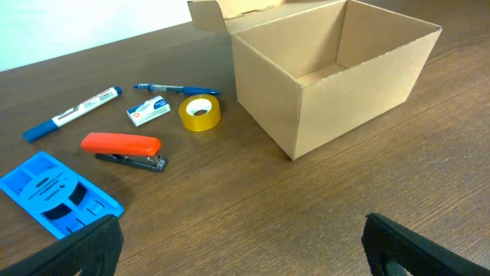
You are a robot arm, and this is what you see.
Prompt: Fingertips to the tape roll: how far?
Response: 25.2 cm.

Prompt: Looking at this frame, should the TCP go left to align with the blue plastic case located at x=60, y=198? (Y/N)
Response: Y.

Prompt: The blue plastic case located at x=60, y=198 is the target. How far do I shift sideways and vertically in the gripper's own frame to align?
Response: Left 17.7 cm / down 8.4 cm.

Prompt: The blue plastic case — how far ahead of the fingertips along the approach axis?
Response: 11.5 cm.

